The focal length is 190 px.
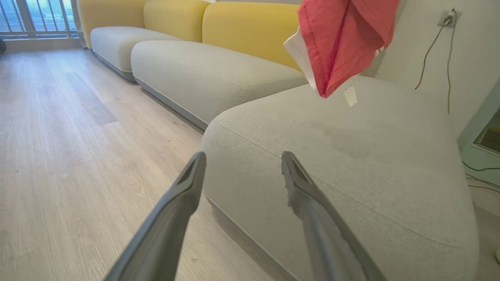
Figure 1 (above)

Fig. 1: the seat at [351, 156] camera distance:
13.7 in
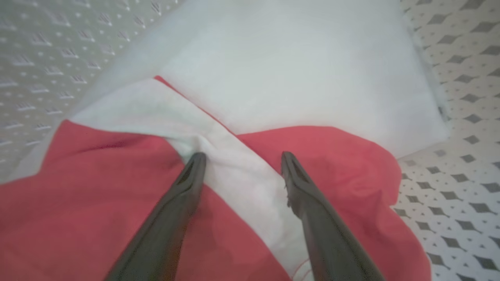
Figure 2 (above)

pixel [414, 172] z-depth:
5.5 in
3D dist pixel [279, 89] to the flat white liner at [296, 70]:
0.6 in
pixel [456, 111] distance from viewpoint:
4.4 in
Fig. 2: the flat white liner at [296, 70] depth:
4.9 in
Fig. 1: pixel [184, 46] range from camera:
48.2 in
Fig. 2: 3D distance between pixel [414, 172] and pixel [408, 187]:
0.5 in
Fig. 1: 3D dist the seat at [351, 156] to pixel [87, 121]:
49.3 in
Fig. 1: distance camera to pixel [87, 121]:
39.7 in
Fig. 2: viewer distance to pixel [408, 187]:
5.4 in
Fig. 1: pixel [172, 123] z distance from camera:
43.2 in
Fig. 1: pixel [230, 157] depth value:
16.7 in
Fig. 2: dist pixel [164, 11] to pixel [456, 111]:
7.1 in
